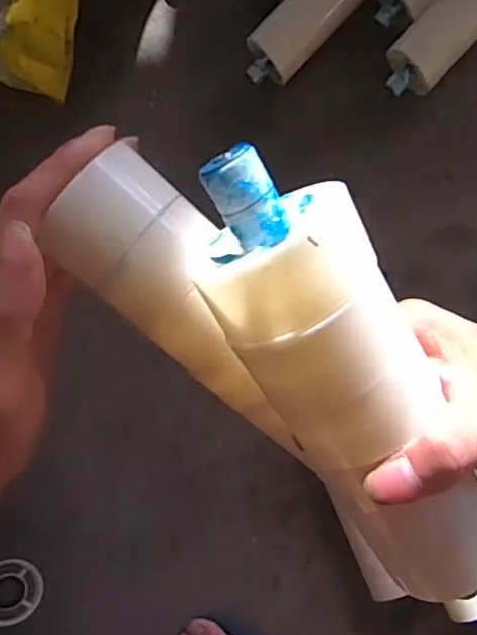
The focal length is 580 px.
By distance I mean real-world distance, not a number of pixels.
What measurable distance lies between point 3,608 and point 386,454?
0.53 m

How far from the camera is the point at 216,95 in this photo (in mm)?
706

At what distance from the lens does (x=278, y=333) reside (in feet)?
0.60

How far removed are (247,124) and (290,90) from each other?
62 mm

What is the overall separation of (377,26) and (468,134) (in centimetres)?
15.2

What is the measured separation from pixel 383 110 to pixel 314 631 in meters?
0.59

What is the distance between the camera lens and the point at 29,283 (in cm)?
22.6

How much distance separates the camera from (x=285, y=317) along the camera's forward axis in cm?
17.8

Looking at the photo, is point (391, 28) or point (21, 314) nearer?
point (21, 314)

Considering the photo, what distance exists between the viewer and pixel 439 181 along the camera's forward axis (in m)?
0.65

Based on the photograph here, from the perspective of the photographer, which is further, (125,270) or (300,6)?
(300,6)

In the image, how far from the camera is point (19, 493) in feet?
2.33

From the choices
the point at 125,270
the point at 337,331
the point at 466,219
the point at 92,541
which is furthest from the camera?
the point at 92,541

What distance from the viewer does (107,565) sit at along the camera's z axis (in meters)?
0.69

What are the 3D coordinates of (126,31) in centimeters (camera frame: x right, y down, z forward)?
(-13.3, -34.5, 75.4)

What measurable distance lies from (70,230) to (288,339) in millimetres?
113

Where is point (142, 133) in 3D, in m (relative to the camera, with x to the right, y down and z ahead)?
(-0.110, -0.214, 0.716)

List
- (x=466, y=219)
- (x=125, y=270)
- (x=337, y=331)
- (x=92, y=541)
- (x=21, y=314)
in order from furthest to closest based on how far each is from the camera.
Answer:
(x=92, y=541) → (x=466, y=219) → (x=125, y=270) → (x=21, y=314) → (x=337, y=331)

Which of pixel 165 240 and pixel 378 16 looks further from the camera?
pixel 378 16

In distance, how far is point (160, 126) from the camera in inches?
28.15

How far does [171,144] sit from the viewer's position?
0.71 metres

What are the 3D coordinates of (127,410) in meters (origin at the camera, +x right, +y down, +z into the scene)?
(-0.131, 0.113, 0.699)

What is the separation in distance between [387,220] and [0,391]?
1.718 feet
